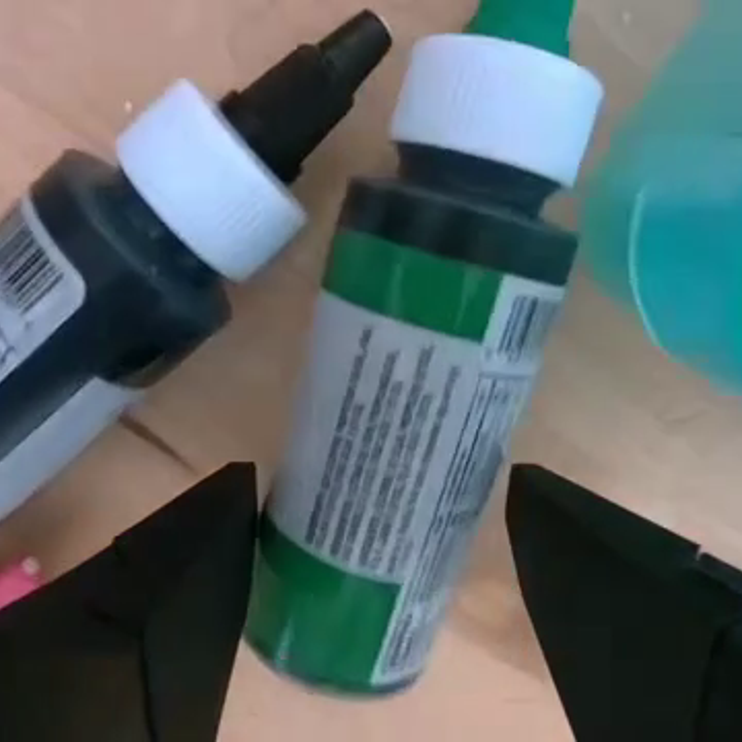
**After rotating the image a quarter turn to the left, would the black bottle at (7, 392) sit above or below the green bottle at (417, 431)?**
Below.

**If the black bottle at (7, 392) started tipping sideways toward the green bottle at (417, 431), which side of the black bottle at (7, 392), right or left as the camera sees it, would need a brace?**
Right.

